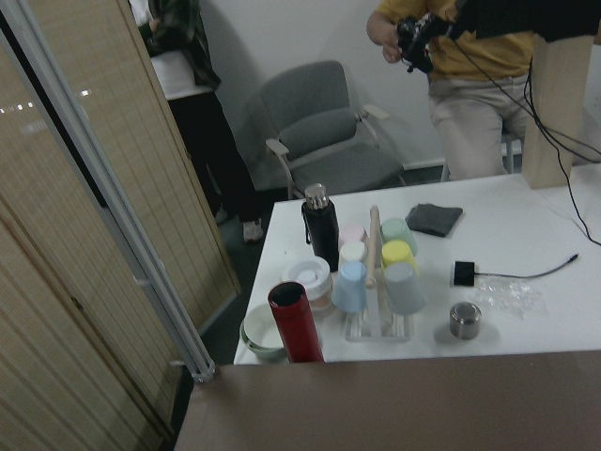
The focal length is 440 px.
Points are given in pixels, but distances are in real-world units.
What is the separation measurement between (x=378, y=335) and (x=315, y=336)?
0.591ft

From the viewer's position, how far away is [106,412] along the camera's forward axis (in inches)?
49.95

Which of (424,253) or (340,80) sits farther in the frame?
(340,80)

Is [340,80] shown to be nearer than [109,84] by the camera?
No

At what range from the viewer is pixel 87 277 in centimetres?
123.2

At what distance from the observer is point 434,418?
63.1 cm

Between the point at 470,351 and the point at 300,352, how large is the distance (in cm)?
33.1

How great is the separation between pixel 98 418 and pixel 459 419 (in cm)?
104.1

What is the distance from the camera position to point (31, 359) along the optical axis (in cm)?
102.3

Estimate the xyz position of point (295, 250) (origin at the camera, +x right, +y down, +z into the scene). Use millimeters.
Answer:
(-15, 61, 1194)

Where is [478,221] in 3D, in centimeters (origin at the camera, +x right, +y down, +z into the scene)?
(45.6, -1.8, 112.4)

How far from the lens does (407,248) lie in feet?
2.972

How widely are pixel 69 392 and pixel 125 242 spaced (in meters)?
0.751

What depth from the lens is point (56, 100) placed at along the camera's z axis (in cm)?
50.5

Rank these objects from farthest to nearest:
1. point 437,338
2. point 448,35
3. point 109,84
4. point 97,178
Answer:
point 109,84 > point 448,35 > point 437,338 > point 97,178

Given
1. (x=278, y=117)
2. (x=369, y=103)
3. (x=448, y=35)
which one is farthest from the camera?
(x=369, y=103)

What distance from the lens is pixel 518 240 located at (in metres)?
1.038

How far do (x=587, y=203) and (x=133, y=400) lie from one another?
142.6 cm

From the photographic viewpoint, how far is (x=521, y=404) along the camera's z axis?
62.2 cm

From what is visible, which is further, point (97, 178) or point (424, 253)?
point (424, 253)

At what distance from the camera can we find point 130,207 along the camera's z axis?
0.608 meters

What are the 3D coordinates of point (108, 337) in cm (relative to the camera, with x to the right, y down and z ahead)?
(-56.4, 32.1, 128.0)

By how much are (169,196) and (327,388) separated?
3.868ft
